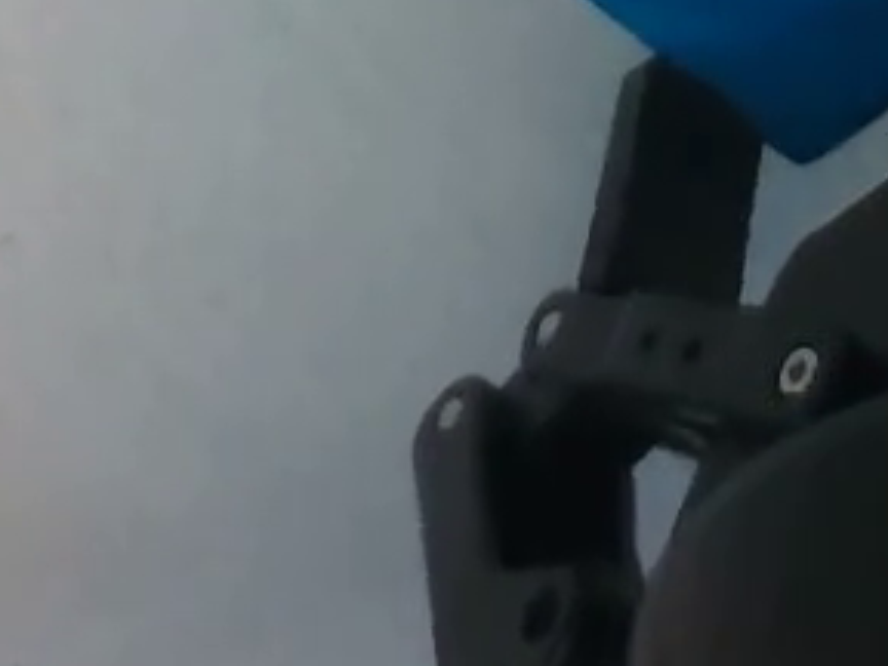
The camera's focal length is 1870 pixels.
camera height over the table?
250mm
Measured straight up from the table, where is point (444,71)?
0mm
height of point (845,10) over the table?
60mm
